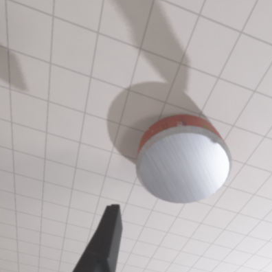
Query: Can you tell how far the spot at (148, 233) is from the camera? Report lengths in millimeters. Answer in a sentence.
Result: In this image, the depth of the spot at (148, 233) is roughly 254 millimeters.
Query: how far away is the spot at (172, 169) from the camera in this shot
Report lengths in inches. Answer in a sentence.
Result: The spot at (172, 169) has a depth from the camera of 6.2 inches.
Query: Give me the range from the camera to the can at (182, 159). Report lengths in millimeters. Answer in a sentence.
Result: The range from the camera to the can at (182, 159) is 151 millimeters.
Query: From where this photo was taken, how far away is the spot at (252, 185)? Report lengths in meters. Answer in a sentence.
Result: Measured from the camera, the spot at (252, 185) is 0.199 meters away.
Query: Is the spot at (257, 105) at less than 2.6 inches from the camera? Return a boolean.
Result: False
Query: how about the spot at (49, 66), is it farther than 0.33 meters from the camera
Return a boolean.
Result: False
